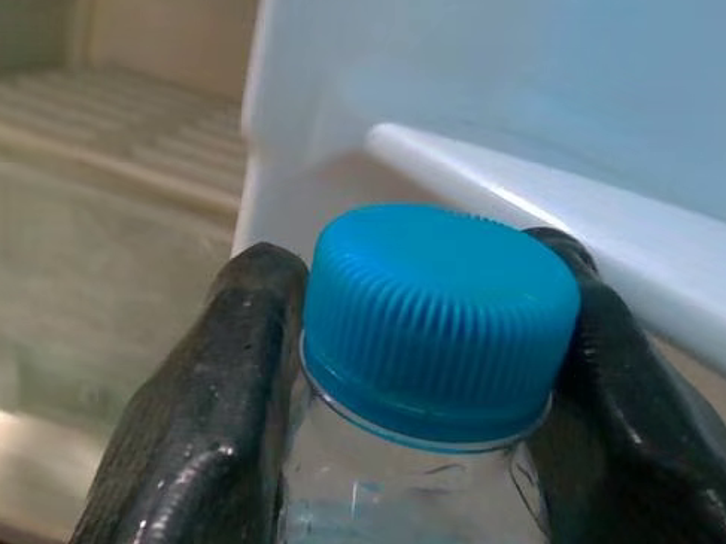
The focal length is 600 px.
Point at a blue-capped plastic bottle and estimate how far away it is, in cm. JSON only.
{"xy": [442, 312], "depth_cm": 5.9}
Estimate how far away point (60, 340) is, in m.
0.463
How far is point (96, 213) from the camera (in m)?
0.415
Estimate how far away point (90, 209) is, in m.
0.414
